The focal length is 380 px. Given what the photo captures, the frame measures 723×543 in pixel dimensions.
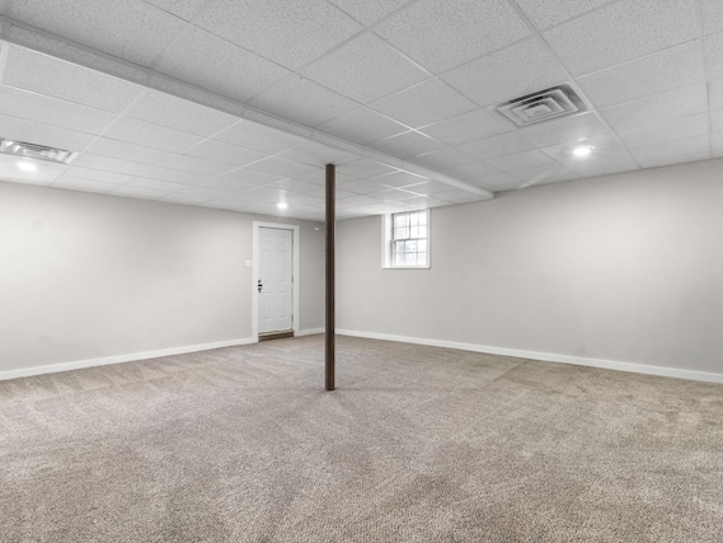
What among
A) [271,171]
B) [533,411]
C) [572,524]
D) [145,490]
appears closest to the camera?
[572,524]

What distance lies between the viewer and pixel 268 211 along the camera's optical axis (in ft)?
24.5

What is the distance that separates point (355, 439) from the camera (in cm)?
294

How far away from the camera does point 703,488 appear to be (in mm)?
2218

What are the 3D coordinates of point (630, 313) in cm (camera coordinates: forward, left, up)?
(501, -358, -56)

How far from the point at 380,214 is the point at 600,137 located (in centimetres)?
455

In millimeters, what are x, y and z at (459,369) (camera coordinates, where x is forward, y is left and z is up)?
(5148, -1330, -1330)

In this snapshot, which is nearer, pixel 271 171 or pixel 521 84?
pixel 521 84

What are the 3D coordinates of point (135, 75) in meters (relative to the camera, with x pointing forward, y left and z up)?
(2.53, 1.49, 1.29)

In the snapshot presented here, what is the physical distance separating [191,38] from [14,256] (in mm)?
4666

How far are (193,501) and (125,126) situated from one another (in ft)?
9.79

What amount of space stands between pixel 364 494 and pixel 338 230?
693cm

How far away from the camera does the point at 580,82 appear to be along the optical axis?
271cm

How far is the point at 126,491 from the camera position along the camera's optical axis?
2253mm

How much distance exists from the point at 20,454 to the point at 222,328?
14.3ft

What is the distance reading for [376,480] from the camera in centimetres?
234

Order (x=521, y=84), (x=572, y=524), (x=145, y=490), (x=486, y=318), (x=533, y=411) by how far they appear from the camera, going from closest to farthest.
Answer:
(x=572, y=524)
(x=145, y=490)
(x=521, y=84)
(x=533, y=411)
(x=486, y=318)

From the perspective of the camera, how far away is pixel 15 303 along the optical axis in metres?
5.03

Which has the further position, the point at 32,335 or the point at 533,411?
the point at 32,335

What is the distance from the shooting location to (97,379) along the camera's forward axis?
4837 millimetres

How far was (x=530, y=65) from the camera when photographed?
2501 millimetres

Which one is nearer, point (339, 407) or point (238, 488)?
point (238, 488)

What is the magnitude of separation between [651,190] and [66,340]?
8126 millimetres
